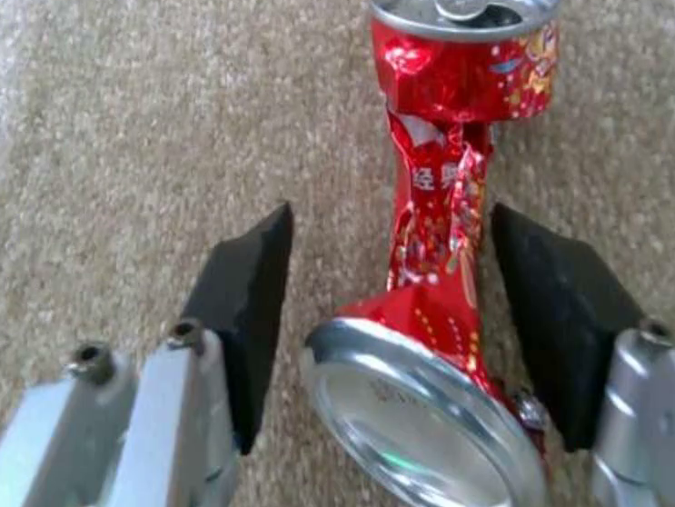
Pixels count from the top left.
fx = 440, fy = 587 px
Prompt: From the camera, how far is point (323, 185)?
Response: 6.1 inches

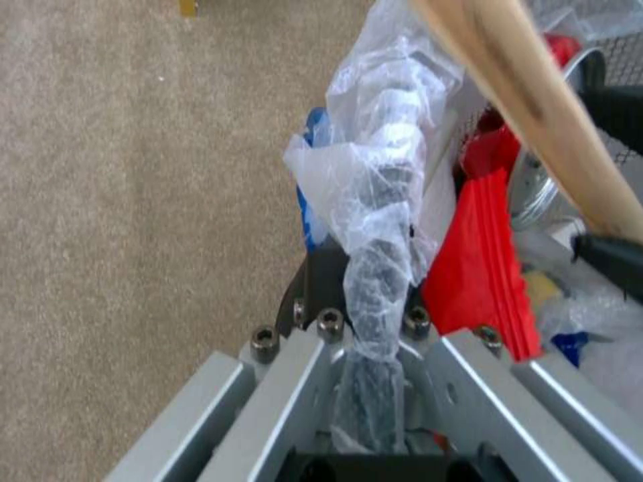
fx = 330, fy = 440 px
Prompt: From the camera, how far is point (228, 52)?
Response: 21.2 inches

